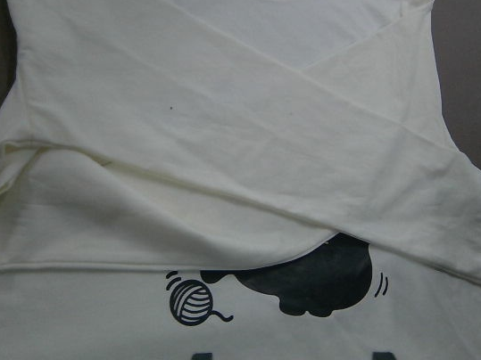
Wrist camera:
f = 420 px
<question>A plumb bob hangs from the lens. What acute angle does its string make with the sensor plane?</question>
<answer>65°</answer>
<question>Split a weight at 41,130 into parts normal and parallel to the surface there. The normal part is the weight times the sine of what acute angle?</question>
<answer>86°</answer>
